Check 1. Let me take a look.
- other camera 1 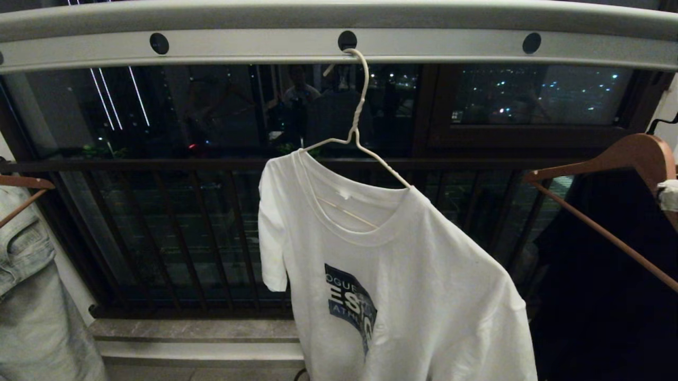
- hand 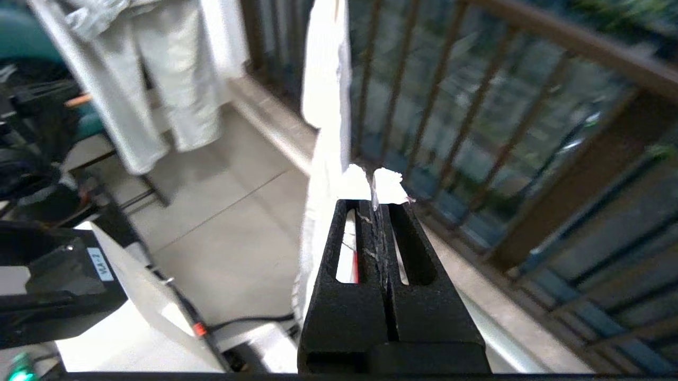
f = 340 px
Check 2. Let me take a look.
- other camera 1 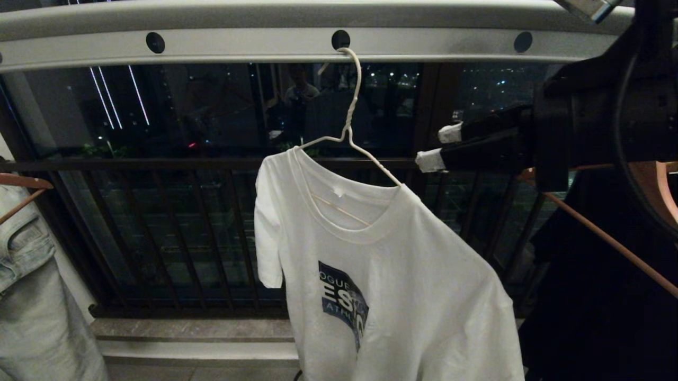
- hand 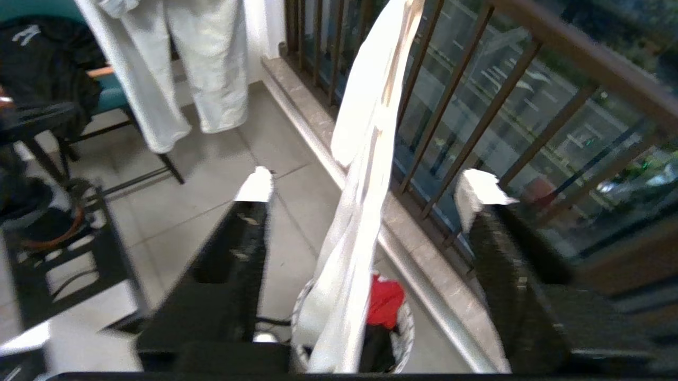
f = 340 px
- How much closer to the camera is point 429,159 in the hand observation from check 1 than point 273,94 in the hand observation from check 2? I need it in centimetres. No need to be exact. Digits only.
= 65
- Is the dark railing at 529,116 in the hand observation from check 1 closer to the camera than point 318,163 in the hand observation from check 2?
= Yes.
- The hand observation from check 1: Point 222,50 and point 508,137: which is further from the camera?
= point 222,50
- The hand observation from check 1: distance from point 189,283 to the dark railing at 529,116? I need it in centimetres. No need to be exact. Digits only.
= 136
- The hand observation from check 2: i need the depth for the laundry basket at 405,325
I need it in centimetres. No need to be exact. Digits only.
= 102
